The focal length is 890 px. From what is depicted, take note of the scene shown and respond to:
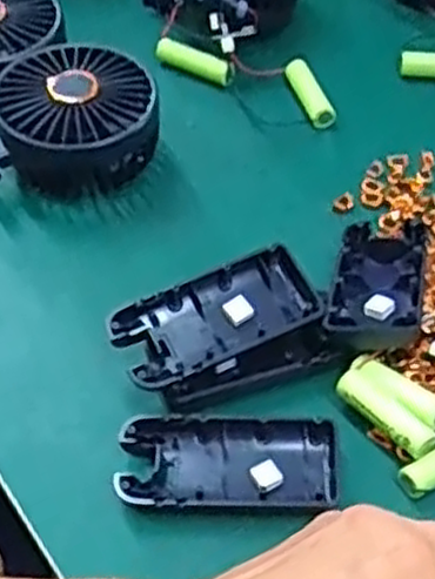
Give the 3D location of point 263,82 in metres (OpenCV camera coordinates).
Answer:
(0.029, -0.127, 0.567)

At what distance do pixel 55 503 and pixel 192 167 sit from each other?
0.221 metres

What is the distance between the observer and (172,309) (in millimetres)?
414

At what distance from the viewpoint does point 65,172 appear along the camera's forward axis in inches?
19.73

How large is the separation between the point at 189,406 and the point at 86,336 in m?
0.068

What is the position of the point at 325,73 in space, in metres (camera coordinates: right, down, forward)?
(0.068, -0.134, 0.572)

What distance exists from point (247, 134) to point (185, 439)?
21.3 cm

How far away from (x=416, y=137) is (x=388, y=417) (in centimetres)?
20.6

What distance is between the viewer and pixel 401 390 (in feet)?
1.281

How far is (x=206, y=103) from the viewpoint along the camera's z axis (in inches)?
21.82

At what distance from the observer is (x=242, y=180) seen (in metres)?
0.504

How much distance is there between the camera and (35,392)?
41.7 centimetres

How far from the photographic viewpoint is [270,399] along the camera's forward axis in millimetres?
405

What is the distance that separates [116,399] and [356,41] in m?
0.321

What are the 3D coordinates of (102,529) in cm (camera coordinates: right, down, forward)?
(-4.9, 10.3, 37.5)

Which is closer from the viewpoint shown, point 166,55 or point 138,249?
point 138,249

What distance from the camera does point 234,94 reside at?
1.831 ft

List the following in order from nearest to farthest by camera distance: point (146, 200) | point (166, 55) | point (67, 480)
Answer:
point (67, 480)
point (146, 200)
point (166, 55)

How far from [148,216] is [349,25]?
0.224m

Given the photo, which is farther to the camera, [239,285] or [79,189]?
[79,189]

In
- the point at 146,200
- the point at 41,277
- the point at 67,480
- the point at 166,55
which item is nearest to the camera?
the point at 67,480

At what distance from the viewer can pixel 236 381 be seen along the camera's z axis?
402 millimetres

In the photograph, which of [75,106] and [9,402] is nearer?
[9,402]
